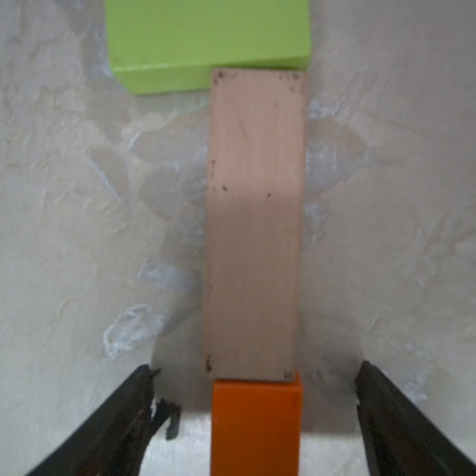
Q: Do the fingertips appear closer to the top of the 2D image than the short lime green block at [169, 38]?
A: No.
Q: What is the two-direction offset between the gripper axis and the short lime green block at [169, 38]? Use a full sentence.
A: Before approaching the short lime green block at [169, 38], the arm must first move 1.1 inches to the left and 4.0 inches up.
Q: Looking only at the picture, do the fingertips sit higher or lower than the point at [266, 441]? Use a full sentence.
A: In the picture, the fingertips appear higher than the point at [266, 441].
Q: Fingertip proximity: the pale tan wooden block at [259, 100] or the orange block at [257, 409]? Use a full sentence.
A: The hand is nearer to either the pale tan wooden block at [259, 100] or the orange block at [257, 409], and that one is the orange block.
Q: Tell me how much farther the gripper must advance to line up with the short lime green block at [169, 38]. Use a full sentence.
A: Depth-wise, along the approach, the short lime green block at [169, 38] lies in front of the fingers by 1.3 inches.
